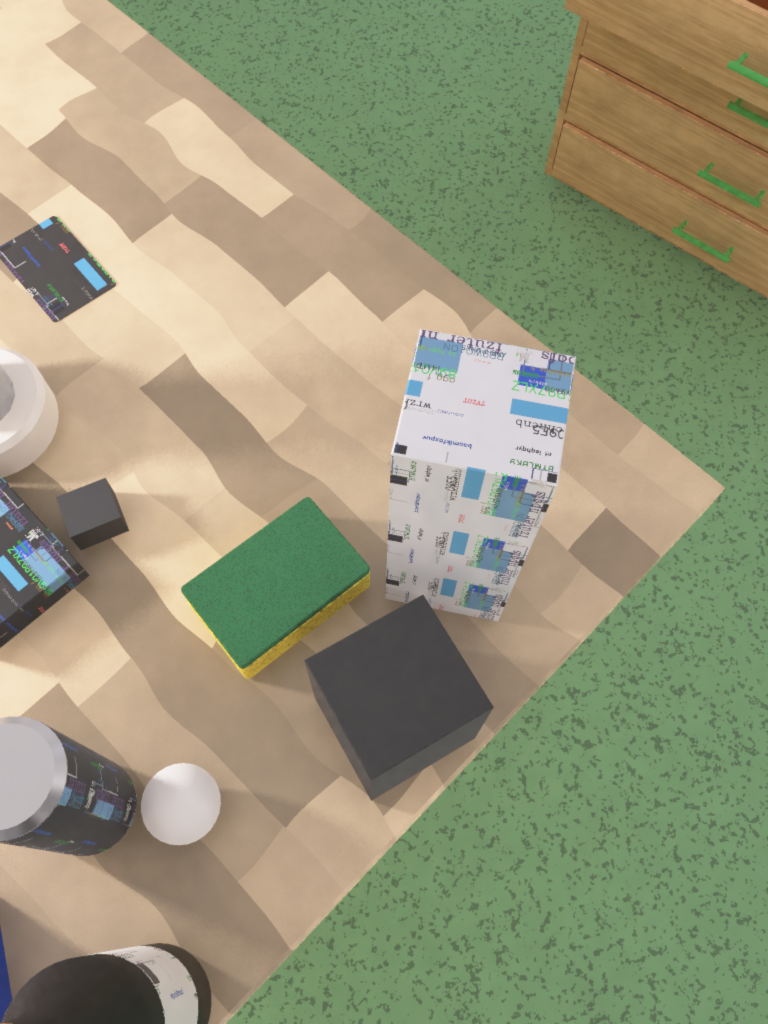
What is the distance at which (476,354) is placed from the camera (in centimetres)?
40.0

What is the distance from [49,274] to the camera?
658 mm

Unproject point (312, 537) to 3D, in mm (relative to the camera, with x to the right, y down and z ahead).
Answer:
(-44, 16, 542)

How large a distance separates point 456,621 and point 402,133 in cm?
160.0

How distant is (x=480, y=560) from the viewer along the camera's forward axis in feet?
1.54

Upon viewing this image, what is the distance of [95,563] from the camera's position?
0.57 metres

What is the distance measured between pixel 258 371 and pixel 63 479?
15.1cm

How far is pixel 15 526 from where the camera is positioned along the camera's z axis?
1.807 feet

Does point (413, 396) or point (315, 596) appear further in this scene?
point (315, 596)

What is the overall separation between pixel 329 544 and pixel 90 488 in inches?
6.26

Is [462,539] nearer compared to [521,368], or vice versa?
[521,368]

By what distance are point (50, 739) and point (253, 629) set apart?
148 millimetres

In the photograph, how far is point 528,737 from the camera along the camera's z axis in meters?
1.38

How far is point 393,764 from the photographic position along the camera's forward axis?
1.407ft

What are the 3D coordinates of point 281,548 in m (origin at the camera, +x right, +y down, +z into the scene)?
(-0.062, 0.022, 0.539)

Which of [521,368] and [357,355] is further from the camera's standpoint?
[357,355]

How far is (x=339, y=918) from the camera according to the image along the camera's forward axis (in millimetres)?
1278
